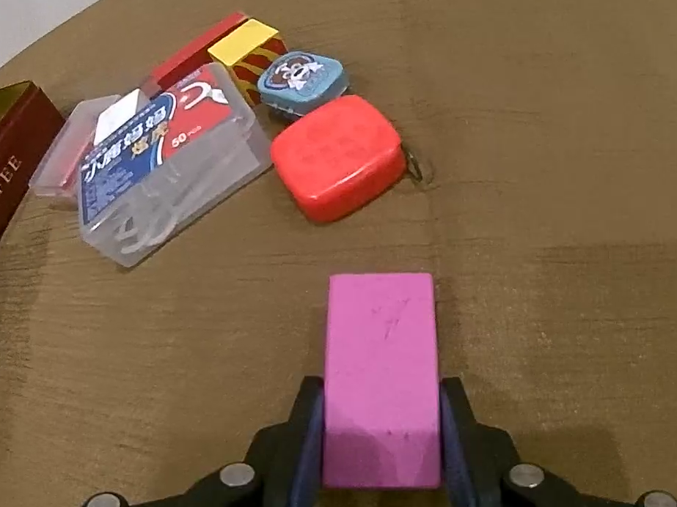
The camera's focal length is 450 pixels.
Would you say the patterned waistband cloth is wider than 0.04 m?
This photo doesn't show any patterned waistband cloth.
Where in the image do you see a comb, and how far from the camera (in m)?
I'd need a view that shows the comb, and this one doesn't.
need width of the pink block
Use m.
Around 0.029 m, I'd say.
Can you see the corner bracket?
no
